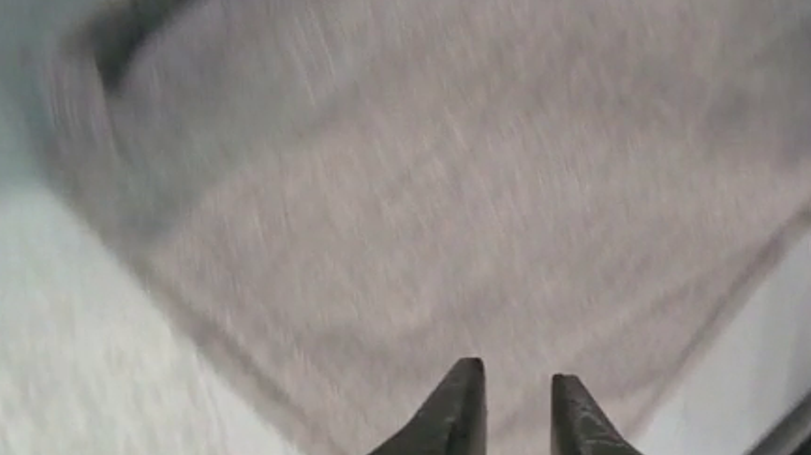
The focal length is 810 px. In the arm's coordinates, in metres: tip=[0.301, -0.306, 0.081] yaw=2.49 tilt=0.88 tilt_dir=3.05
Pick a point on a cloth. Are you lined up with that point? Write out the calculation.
Cloth: at (456, 107)
Going straight down, the gripper lands at: (302, 276)
Gap right in the image ≈ 0.049 m
Gap up in the image ≈ 0.033 m
Image right, in the arm's axes = (cos(yaw), sin(yaw)) = (cos(2.49), sin(2.49)) = (-0.795, 0.606)
Image up, in the arm's axes = (-sin(yaw), cos(yaw)) = (-0.606, -0.795)
Move = gap right × image right + gap up × image up = 0.049 × (-0.795, 0.606) + 0.033 × (-0.606, -0.795) = (-0.059, 0.003) m
Target = tip + move = (0.301, -0.306) + (-0.059, 0.003) = (0.242, -0.303) m
Distance to move = √((-0.059)² + 0.003²) = 0.059 m
Lined up (within 0.02 m)? 0.059 ≥ 0.02, so no
